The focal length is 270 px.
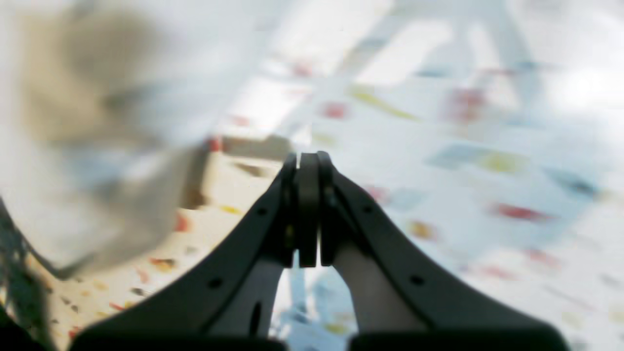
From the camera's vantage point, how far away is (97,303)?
0.199m

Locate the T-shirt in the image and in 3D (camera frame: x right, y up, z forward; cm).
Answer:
[93, 146], at (-12.7, 1.7, 15.3)

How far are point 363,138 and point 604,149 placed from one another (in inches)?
3.72

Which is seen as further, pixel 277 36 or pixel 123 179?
pixel 123 179

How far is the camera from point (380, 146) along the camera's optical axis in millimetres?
122

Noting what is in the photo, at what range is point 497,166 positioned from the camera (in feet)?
0.376

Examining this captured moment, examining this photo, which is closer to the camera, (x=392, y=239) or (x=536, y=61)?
(x=392, y=239)

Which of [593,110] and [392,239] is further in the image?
[593,110]

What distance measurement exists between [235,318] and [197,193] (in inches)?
4.27

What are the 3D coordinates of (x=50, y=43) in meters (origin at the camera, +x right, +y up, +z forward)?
(-0.137, 0.069, 0.137)

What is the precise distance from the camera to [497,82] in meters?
0.104

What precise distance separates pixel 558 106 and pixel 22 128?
10.85 inches

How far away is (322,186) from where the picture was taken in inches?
3.64

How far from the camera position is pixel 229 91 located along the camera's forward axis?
0.128m

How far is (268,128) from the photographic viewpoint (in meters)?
0.130

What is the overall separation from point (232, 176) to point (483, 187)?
0.122 meters

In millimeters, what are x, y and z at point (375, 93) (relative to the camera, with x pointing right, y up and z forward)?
(27, 35, 114)

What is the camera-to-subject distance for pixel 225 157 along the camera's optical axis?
14.0 cm
